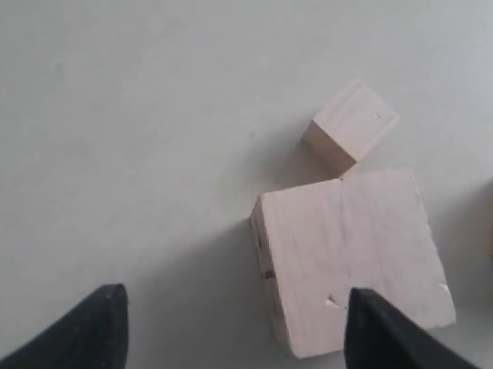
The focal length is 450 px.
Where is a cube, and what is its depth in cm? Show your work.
Location: (356, 119)
Opposite edges: (319, 156), (378, 97)
Span in pixels = √((378 − 319)² + (156 − 97)²) = 83 px
Physical span ≈ 5.3 cm
Depth = focal length × physical span / span in pixels = 450 × 5.3 / 83 = 28.7 cm
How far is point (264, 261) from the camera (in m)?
0.260
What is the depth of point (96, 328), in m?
0.094
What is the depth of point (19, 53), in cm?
32.6
